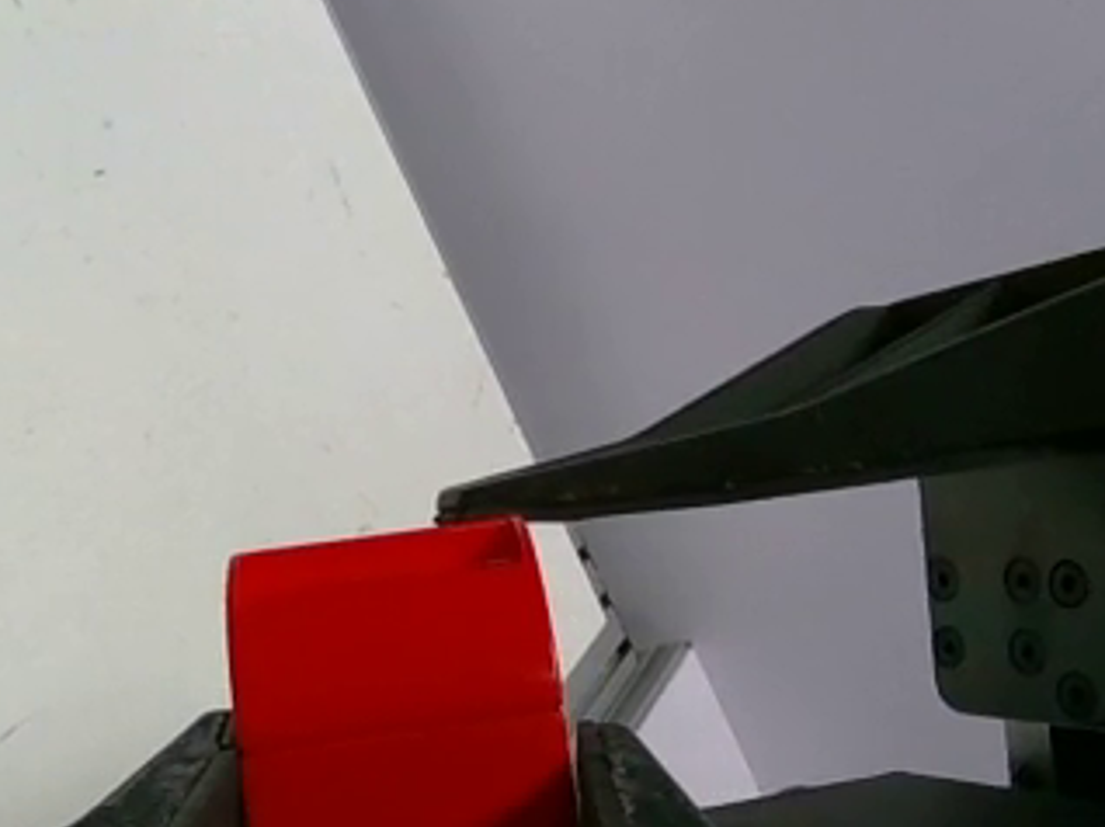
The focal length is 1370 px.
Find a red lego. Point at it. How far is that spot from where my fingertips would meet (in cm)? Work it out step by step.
Where the fingertips would meet: pixel (418, 750), depth ≈ 14.9 cm
Red lego: pixel (397, 672), depth ≈ 13.3 cm
Ahead = object depth - fingertip depth = 13.3 - 14.9 = -1.6 cm
Right of the fingertips ≈ -0.1 cm
Down from the fingertips ≈ -0.9 cm
Total distance = sqrt(ahead^2 + right^2 + down^2) = sqrt((-1.6)^2 + (-0.1)^2 + (-0.9)^2) = 1.8 cm
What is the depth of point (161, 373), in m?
0.499
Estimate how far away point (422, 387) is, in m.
0.635
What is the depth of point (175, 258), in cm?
51.7
